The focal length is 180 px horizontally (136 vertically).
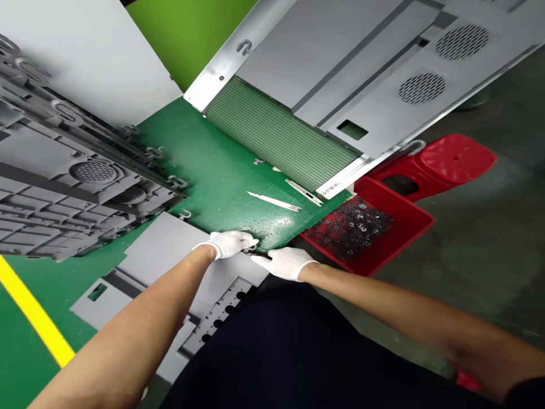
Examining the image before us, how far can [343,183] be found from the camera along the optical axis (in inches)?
15.91

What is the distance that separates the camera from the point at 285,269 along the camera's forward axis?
15.33 inches

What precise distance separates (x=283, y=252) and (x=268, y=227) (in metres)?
0.12

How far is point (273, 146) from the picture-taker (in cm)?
44.7

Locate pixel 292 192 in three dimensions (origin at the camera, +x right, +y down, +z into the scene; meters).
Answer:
(0.056, -0.048, 0.529)

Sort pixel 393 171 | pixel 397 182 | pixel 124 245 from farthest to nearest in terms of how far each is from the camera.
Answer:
pixel 397 182 > pixel 393 171 > pixel 124 245

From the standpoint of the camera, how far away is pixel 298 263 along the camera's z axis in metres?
0.39

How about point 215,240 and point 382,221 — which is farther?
point 382,221

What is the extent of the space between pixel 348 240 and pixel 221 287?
40.94 inches

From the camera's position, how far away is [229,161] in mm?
565

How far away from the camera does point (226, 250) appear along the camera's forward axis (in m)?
0.37

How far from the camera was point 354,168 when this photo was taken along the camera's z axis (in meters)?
0.40

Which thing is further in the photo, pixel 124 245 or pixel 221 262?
pixel 124 245

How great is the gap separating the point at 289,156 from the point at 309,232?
3.106ft

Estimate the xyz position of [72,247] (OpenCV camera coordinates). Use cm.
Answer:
(-53.9, 15.4, 45.9)

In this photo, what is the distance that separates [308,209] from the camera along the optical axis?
51.9 centimetres

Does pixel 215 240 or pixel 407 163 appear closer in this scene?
pixel 215 240

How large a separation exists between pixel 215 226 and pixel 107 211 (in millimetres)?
252

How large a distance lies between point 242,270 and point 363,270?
3.656 ft

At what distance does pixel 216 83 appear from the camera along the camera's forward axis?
0.44m

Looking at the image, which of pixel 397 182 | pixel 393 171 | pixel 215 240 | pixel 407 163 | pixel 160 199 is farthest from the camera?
pixel 397 182

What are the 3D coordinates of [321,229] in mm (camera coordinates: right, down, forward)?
(341, 229, 1269)

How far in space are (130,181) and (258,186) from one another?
1.026 feet
